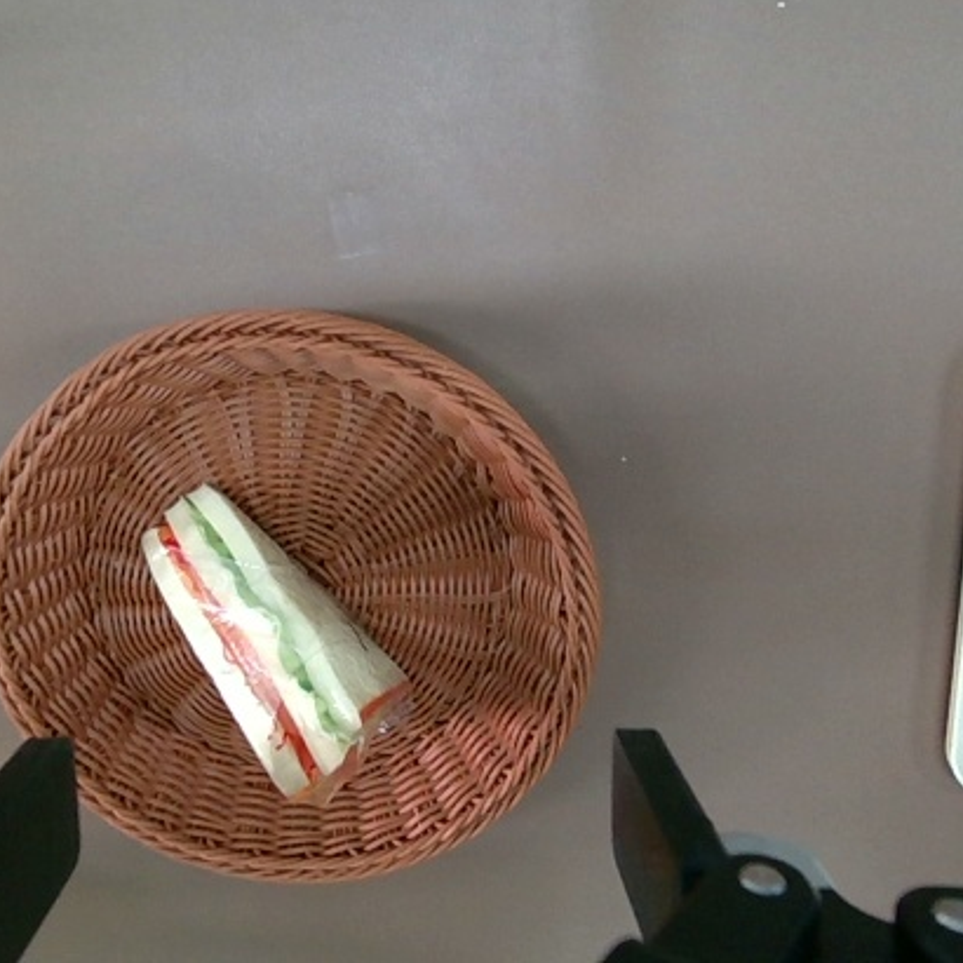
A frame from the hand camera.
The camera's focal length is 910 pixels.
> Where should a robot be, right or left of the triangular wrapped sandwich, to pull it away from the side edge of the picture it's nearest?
Right.
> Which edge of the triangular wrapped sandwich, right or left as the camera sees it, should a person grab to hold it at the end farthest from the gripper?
Left.
